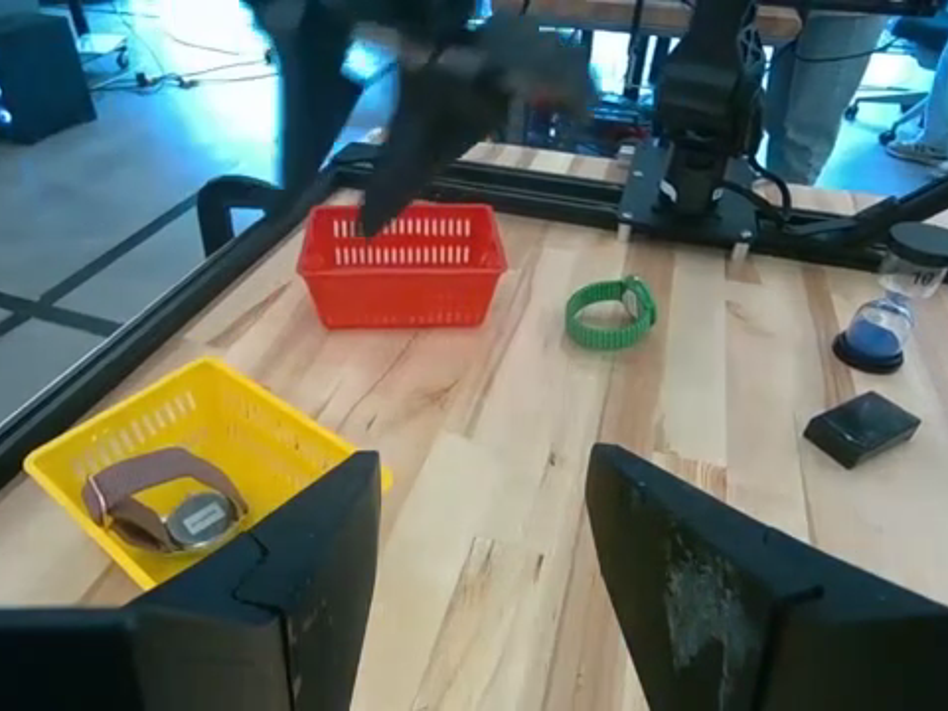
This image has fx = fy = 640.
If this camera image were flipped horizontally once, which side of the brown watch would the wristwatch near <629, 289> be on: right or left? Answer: Left
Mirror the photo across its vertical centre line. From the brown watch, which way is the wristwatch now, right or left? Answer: Left
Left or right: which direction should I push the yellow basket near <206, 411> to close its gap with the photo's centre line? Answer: Right
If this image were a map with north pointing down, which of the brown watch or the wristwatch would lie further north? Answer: The brown watch
